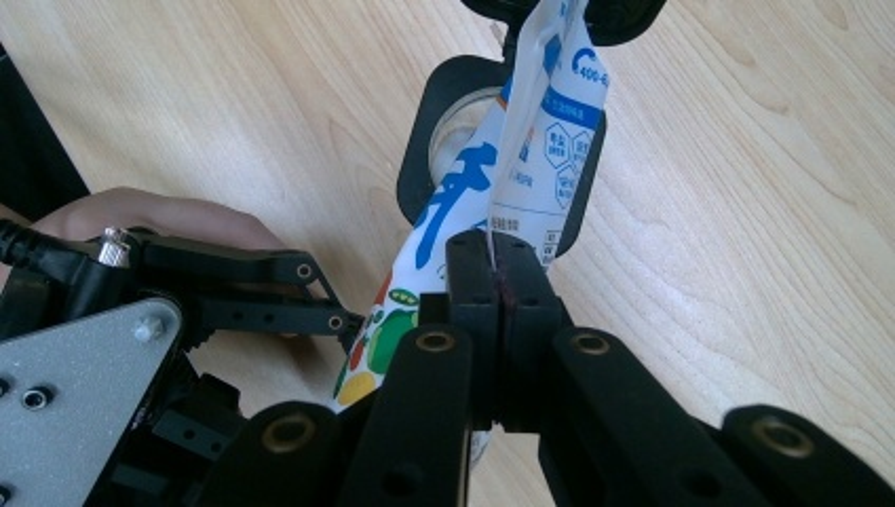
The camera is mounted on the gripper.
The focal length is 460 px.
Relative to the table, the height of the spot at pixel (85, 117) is 0.0 inches.
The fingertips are 5.8 inches off the table.
